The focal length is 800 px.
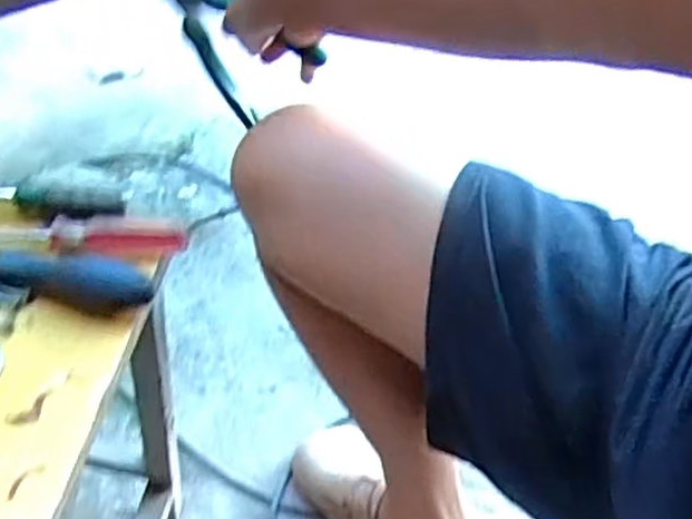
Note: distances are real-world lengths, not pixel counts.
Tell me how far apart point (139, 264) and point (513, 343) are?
0.238 metres

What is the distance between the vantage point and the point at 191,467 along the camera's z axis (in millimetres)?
878

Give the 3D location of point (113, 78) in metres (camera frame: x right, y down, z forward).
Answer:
(-0.387, -0.301, 1.309)

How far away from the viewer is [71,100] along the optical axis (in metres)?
1.310

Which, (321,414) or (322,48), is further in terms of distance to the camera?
(321,414)

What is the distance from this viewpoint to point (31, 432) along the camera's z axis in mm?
424

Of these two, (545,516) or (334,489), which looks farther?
(334,489)

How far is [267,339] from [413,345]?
0.429 meters

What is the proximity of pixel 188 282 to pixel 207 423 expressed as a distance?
0.206m

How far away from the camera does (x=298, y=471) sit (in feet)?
2.889

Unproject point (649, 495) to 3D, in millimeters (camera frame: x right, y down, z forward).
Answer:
(149, 116, 401)

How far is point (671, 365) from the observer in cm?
45.6

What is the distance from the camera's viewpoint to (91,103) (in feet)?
4.326

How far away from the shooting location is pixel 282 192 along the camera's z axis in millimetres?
570

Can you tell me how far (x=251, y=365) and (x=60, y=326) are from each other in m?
0.501

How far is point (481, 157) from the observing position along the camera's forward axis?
0.567 metres

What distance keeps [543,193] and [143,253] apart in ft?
0.908

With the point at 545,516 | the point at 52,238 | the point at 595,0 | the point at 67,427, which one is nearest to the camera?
the point at 595,0

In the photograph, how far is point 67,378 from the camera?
45.3 cm

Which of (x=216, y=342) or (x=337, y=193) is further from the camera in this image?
(x=216, y=342)

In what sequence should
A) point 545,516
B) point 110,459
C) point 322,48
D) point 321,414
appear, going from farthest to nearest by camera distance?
point 321,414 > point 110,459 > point 322,48 > point 545,516

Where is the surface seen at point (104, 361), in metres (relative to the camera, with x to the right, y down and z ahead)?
(-0.142, 0.060, 0.463)

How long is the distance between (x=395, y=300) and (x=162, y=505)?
0.354m
